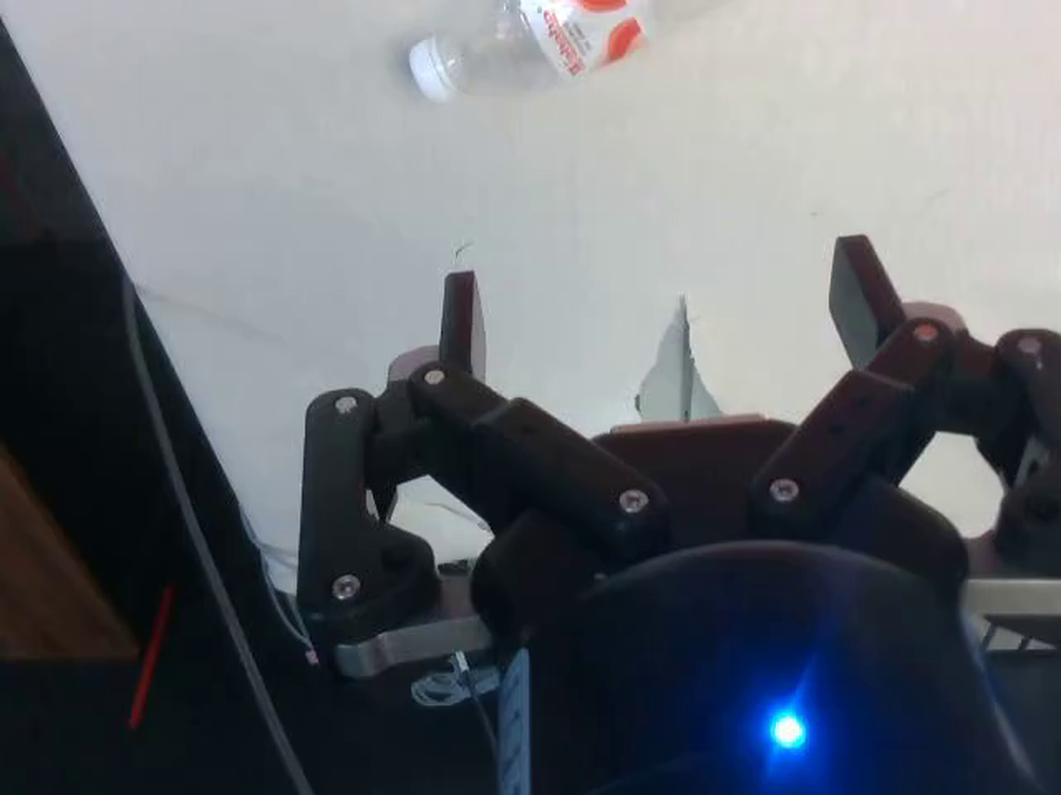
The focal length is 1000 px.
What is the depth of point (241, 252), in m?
0.675
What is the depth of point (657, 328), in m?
0.716
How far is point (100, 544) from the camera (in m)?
1.280
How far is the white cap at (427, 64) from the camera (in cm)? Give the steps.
Real size ≈ 3.2 cm
Edges: (418, 42), (442, 101)
Size in the image = √((442 − 418)² + (101 − 42)²) = 64 px
Distance = focal length × real size ÷ size in the image = 1000 × 3.2 ÷ 64 = 50.0 cm
